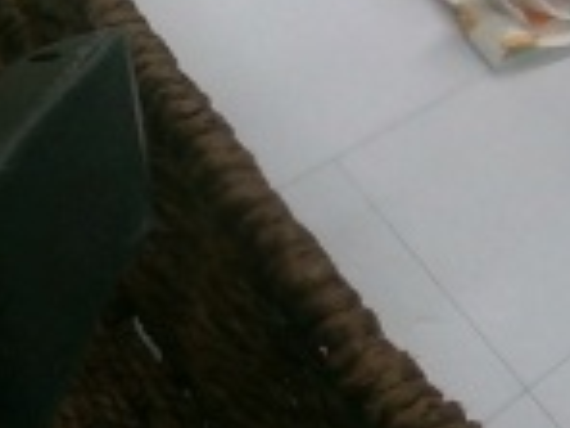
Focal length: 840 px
Between the surface at (113, 13) and the surface at (286, 28), how much farther out is the latter?
a. 0.05 m b. 0.08 m c. 0.15 m d. 0.02 m
Answer:
c.
From where this photo was taken, how far away is the surface at (440, 28)?
a. 0.30 m b. 0.12 m c. 0.07 m d. 0.19 m
Answer:
a.
Along the viewing direction, how far away is the surface at (406, 325)?
a. 0.24 m b. 0.12 m
Answer:
a.
If I drew a straight line from the surface at (406, 325) to the surface at (286, 28), how long would it be?
a. 0.19 m b. 0.07 m c. 0.12 m d. 0.05 m
Answer:
c.
distance from the surface at (171, 106) to the surface at (460, 287)?
a. 0.14 m b. 0.03 m c. 0.07 m
Answer:
a.
Does the gap between the lens and the surface at (171, 106) exceed 0.2 m?
a. Yes b. No
Answer:
b.
